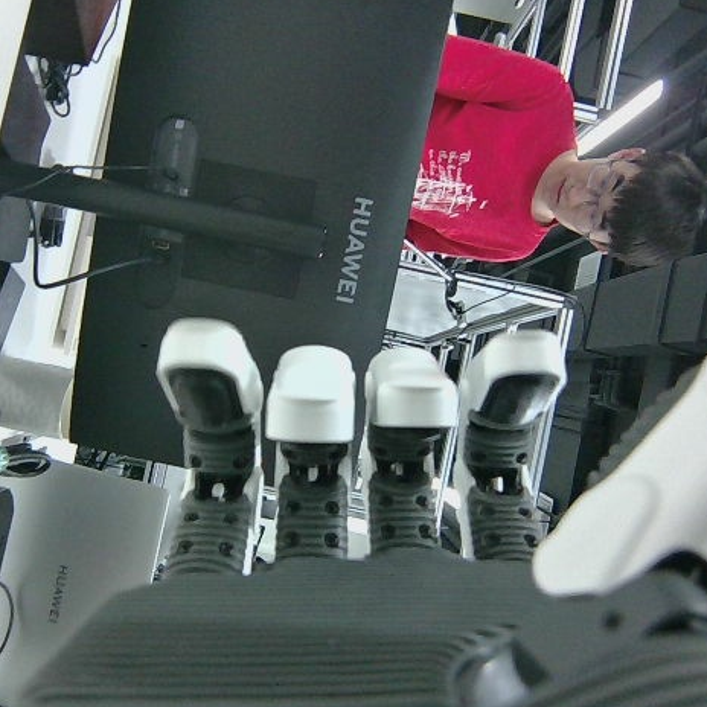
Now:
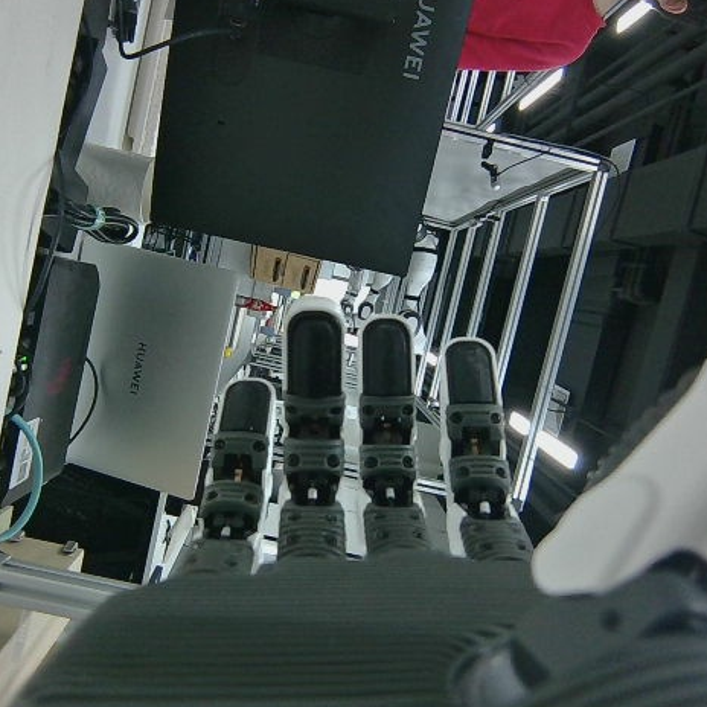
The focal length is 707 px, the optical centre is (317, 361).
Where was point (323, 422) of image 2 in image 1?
moved
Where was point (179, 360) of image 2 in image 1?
[103, 585]
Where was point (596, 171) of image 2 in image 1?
[561, 307]
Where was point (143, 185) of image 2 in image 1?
[63, 403]
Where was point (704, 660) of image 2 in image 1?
on the gripper
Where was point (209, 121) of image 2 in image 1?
[131, 344]
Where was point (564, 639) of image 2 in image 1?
on the gripper
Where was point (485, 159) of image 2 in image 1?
[450, 297]
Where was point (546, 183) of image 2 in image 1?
[513, 313]
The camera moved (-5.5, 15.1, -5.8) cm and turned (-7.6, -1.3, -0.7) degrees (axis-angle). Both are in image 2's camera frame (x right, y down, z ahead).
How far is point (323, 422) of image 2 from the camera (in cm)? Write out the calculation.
Same point in image 1: it moved, so can't triangulate
Estimated depth: about 18.6 cm
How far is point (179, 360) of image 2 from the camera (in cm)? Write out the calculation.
Same point in image 1: (103, 585)
Lens distortion: small
Without the rotation = (103, 585) rotated by (7.6, 1.3, 0.7) degrees = (125, 482)
Disparity in y = 482 - 360 = 122 px
Pixels from centre = 482 - 361 = 121 px
Depth = (focal length * move down - pixels from centre * move ahead) / disparity = (707 * 15.1 - 121 * (-5.8)) / 122 = (10675.7 - (-701.8)) / 122 = 11377.5 / 122 = 93.3 cm
